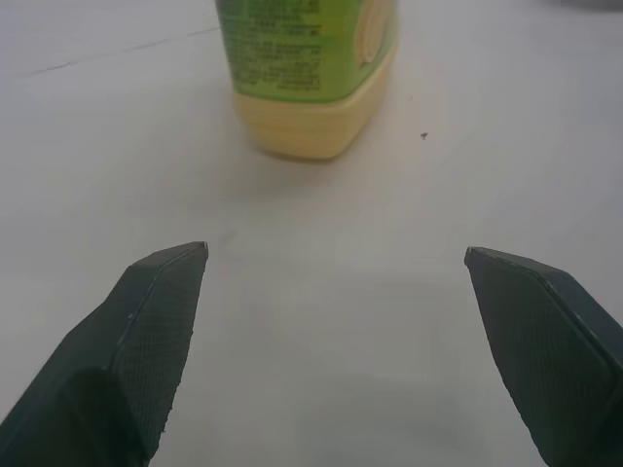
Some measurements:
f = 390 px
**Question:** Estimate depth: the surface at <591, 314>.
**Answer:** Somewhere near 2.5 in.

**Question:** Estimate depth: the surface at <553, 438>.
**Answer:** Somewhere near 2.6 in.

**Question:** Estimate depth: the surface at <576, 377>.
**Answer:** Somewhere near 2.5 in.

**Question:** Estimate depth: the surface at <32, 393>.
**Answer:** Somewhere near 2.1 in.

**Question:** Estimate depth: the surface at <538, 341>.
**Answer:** Somewhere near 2.8 in.

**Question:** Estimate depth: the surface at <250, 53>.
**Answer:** Somewhere near 5.3 in.

